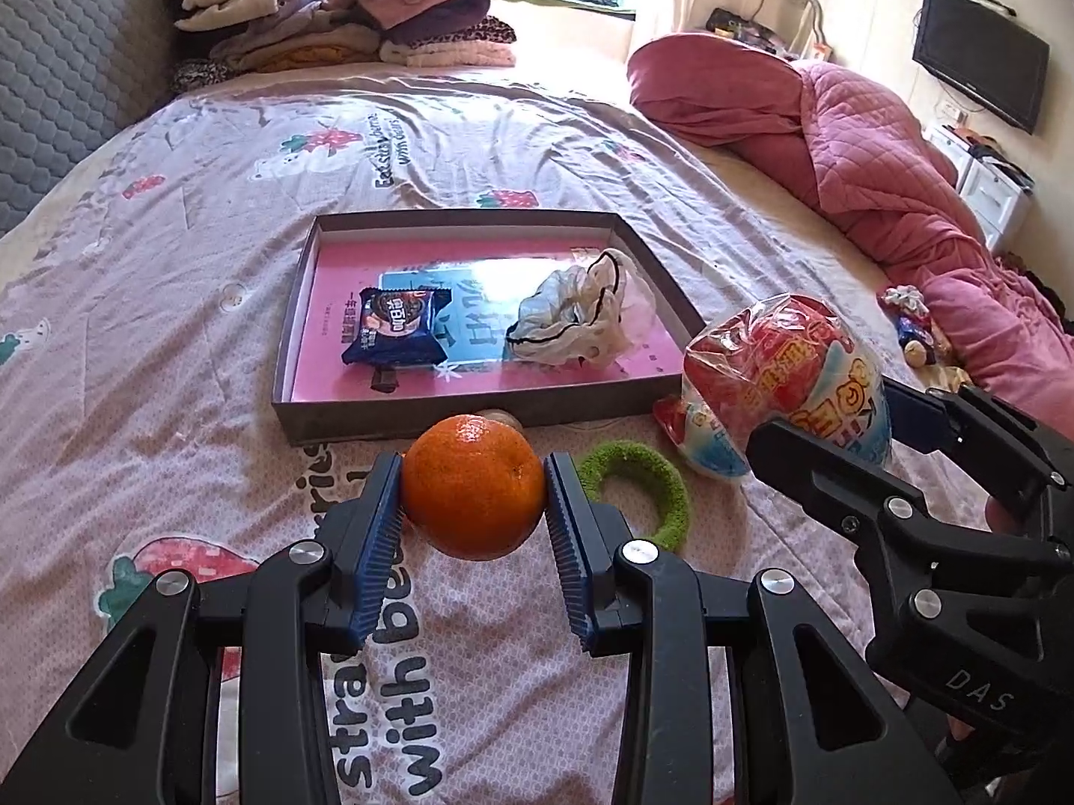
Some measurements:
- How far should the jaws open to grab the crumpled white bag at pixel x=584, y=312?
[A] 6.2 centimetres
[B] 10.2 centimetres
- [B] 10.2 centimetres
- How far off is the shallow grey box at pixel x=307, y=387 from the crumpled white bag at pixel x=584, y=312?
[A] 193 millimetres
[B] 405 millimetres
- [A] 193 millimetres
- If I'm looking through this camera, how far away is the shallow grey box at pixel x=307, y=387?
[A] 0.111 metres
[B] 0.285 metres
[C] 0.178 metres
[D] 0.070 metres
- [B] 0.285 metres
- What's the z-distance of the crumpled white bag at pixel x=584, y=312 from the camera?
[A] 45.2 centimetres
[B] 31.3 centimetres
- [B] 31.3 centimetres
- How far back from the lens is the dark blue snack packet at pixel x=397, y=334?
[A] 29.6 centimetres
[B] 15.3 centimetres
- [A] 29.6 centimetres
